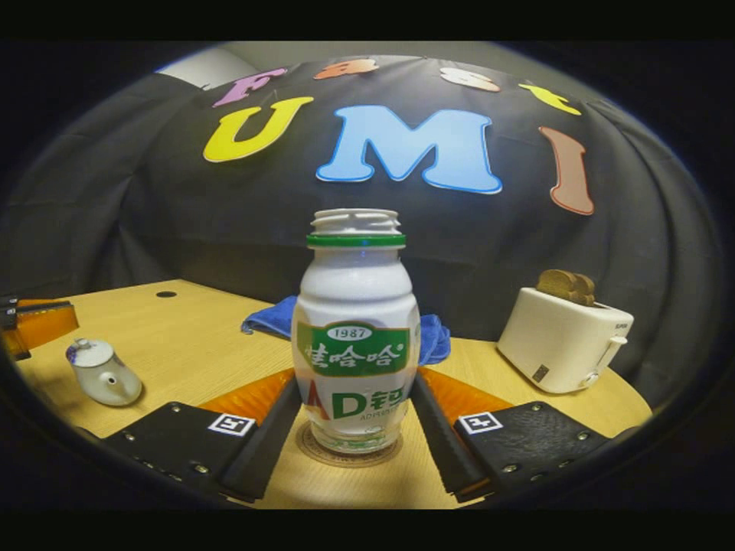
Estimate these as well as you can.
**Question:** Need depth of the spot at (144, 386) from the camera. Answer in cm. Just the number.
**Answer:** 15.4

**Question:** the depth at the towel seen at (433, 333) in cm? Just the number.
**Answer:** 39.6

**Question:** Is the bottle seen at (357, 337) less than 4 centimetres away from where the picture was taken?
**Answer:** no

**Question:** Next, the distance between the bottle seen at (357, 337) and the towel seen at (433, 333). Answer in cm. Just the number.
**Answer:** 33.3

**Question:** From where this photo was taken, how far away is the spot at (483, 312) in cm? Just the number.
**Answer:** 45.2

**Question:** Is the spot at (330, 265) out past 7.1 centimetres from the camera?
**Answer:** yes

**Question:** Looking at this photo, what's the depth of the spot at (357, 177) in cm? Just the number.
**Answer:** 46.6

